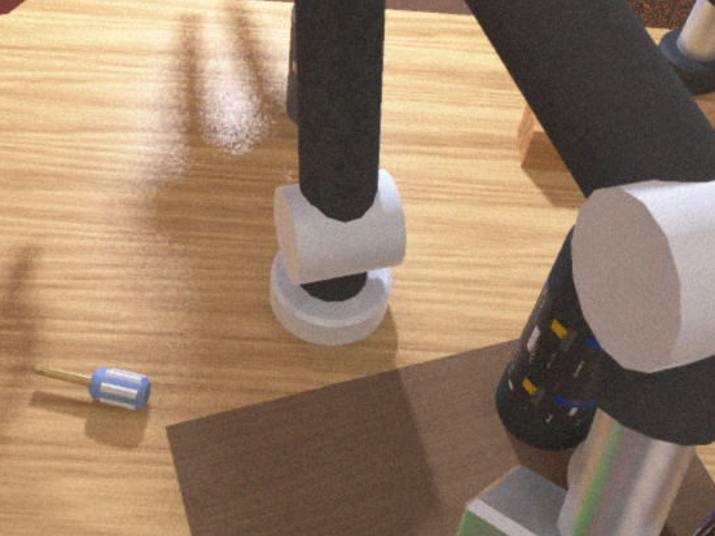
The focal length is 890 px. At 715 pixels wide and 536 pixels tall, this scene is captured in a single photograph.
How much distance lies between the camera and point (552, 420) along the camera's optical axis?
25.19 inches

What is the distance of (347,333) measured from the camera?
69.7cm

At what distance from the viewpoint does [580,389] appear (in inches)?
23.70

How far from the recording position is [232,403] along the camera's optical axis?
67.1 centimetres

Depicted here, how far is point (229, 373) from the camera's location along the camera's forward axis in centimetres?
68.7

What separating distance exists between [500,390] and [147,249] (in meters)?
0.317

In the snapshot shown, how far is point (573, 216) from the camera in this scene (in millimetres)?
825

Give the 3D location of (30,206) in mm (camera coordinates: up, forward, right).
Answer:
(54, 766, -289)

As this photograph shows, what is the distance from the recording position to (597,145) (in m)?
0.364

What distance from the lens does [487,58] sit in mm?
952

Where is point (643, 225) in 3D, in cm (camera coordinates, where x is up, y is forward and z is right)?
(1.6, 33.7, 10.6)

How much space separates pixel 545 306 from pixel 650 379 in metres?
0.218

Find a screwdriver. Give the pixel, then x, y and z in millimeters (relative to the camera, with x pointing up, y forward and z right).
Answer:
[106,385], at (-86, 641, -184)
